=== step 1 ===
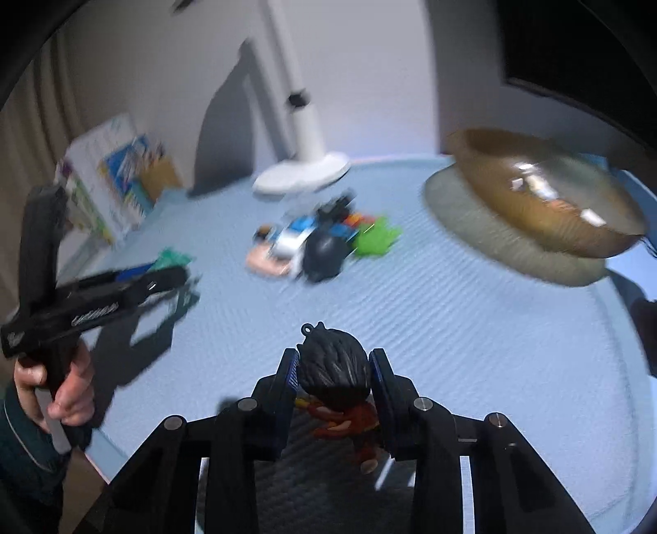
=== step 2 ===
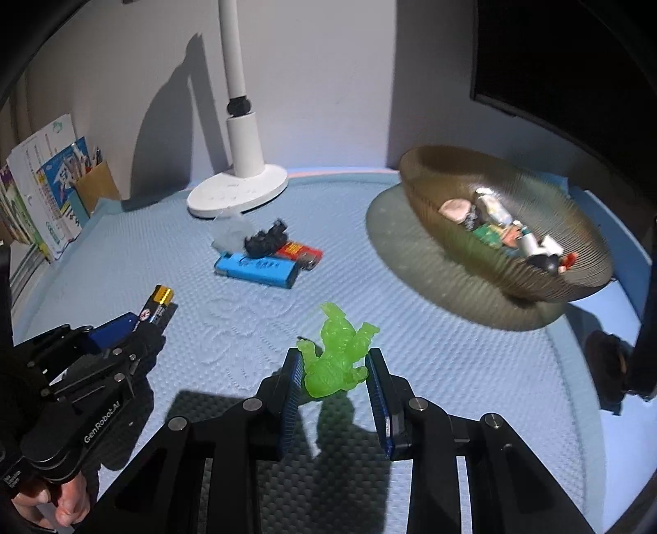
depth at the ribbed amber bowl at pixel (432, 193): 282 millimeters
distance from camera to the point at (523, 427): 123 millimeters
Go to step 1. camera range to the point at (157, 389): 164 millimeters
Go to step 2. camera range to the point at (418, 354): 172 millimeters
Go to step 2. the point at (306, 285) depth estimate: 219 millimeters
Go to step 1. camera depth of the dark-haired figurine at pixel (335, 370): 101 millimeters
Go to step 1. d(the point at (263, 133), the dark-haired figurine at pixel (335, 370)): 501 millimeters
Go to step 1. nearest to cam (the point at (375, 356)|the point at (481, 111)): the point at (375, 356)
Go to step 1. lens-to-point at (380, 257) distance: 214 millimeters
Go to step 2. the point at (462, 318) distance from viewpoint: 190 millimeters
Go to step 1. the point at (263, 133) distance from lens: 432 millimeters
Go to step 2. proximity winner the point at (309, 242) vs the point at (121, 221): the point at (309, 242)
